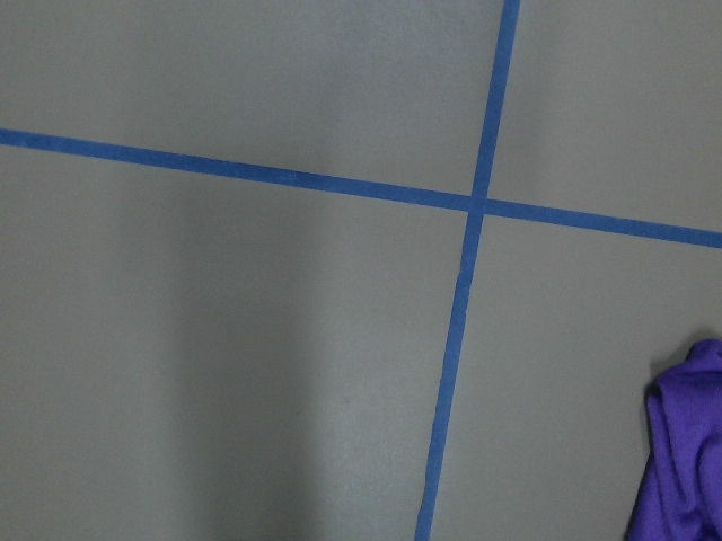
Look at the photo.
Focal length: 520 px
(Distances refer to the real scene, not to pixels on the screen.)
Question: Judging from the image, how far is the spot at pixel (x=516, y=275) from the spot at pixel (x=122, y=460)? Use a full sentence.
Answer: The 3D distance between the spot at pixel (x=516, y=275) and the spot at pixel (x=122, y=460) comes to 28.5 cm.

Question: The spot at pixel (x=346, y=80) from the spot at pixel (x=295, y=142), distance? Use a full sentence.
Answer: Between the spot at pixel (x=346, y=80) and the spot at pixel (x=295, y=142), the distance is 5.0 cm.

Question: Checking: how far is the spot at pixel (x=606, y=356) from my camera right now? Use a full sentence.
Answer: In camera coordinates, the spot at pixel (x=606, y=356) has a depth of 33.7 cm.

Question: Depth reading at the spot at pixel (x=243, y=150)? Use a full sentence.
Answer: Looking through the camera, the spot at pixel (x=243, y=150) is about 32.7 cm away.

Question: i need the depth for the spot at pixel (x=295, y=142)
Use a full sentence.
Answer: The spot at pixel (x=295, y=142) lies at roughly 32.6 cm from the camera.

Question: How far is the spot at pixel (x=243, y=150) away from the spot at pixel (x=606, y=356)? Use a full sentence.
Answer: Between the spot at pixel (x=243, y=150) and the spot at pixel (x=606, y=356), the distance is 26.7 cm.

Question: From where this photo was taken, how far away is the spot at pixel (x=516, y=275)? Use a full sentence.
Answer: The distance between the lens and the spot at pixel (x=516, y=275) is 33.2 cm.

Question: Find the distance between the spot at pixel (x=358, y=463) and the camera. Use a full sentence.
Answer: Seen from the camera, the spot at pixel (x=358, y=463) lies at a depth of 34.4 cm.

